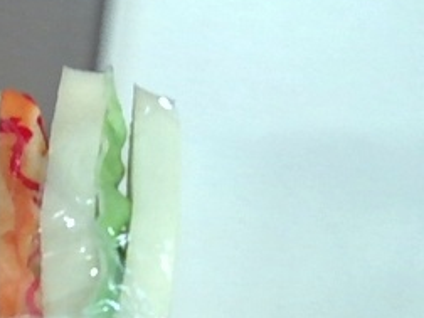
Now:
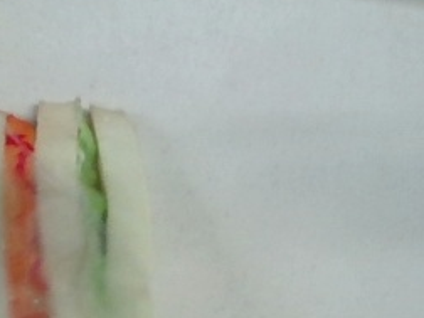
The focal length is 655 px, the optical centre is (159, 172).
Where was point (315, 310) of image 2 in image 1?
[340, 180]
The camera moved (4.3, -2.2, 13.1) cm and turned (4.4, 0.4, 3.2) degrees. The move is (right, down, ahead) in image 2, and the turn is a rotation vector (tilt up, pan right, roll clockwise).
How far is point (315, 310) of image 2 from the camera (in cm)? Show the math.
Match in image 1: (340, 180)
Lens distortion: small
With the camera's turn undone = (340, 180) rotated by (-4.4, -0.4, -3.2) degrees = (337, 220)
Disparity in y = 220 − 310 = -90 px
Pixels from centre = 220 − 172 = 48 px
Depth = (focal length × move down − pixels from centre × move ahead) / disparity = (655 × (-2.2) − 48 × 13.1) / (-90) = (-1441 − 628.8) / (-90) = -2069.8 / (-90) = 23.0 cm
